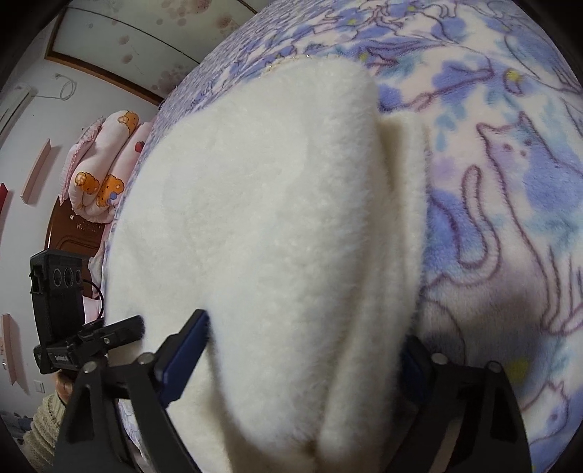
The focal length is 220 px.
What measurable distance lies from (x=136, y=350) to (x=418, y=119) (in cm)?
25.0

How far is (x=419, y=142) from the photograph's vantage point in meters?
0.089

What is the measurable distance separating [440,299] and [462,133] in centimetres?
7.9

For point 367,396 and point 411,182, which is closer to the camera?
point 367,396

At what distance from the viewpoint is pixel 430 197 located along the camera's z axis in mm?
83

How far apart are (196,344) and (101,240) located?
1601 millimetres

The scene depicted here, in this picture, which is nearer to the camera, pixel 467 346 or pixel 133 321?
pixel 467 346

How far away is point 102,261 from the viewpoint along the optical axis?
0.873 meters

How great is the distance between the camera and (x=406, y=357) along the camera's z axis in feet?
0.228

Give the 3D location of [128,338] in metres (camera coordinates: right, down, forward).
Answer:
(-0.125, 0.067, 0.126)

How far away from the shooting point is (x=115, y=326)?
12.4cm

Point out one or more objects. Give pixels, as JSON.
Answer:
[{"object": "pink bear-print quilt", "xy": [106, 171]}]

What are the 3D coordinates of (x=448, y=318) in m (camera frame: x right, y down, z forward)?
(0.061, 0.027, 0.069)

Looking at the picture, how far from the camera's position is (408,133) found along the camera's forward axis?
93 millimetres

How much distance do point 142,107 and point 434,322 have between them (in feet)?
8.422

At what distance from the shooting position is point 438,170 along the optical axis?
81mm

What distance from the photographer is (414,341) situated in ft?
0.240

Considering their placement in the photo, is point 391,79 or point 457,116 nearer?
point 457,116
